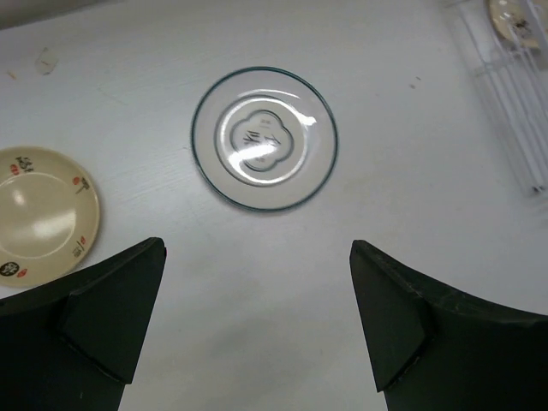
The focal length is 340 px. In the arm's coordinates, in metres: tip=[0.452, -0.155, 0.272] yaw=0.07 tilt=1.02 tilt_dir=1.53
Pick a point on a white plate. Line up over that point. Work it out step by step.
White plate: pixel (265, 143)
Spot straight below the gripper: (225, 249)
Gap right in the picture ≈ 0.046 m
Gap up in the picture ≈ 0.132 m
Picture right, in the arm's axes = (cos(yaw), sin(yaw)) = (cos(0.07), sin(0.07)) = (0.998, 0.070)
Picture up, in the arm's axes = (-sin(yaw), cos(yaw)) = (-0.070, 0.998)
Move = gap right × picture right + gap up × picture up = 0.046 × (0.998, 0.070) + 0.132 × (-0.070, 0.998) = (0.037, 0.135) m
New position = tip + move = (0.452, -0.155) + (0.037, 0.135) = (0.489, -0.020) m
Length of the move = √(0.037² + 0.135²) = 0.140 m
Lined up already (within 0.02 m)? 0.140 ≥ 0.02, so no
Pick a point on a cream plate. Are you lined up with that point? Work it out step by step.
Cream plate: pixel (48, 196)
Spot straight below the gripper: (225, 249)
Gap right in the picture ≈ -0.201 m
Gap up in the picture ≈ 0.058 m
Picture right, in the arm's axes = (cos(yaw), sin(yaw)) = (cos(0.07), sin(0.07)) = (0.998, 0.070)
Picture up, in the arm's axes = (-sin(yaw), cos(yaw)) = (-0.070, 0.998)
Move = gap right × picture right + gap up × picture up = -0.201 × (0.998, 0.070) + 0.058 × (-0.070, 0.998) = (-0.205, 0.044) m
New position = tip + move = (0.452, -0.155) + (-0.205, 0.044) = (0.247, -0.111) m
Length of the move = √((-0.205)² + 0.044²) = 0.210 m
Lined up (within 0.02 m)? 0.210 ≥ 0.02, so no
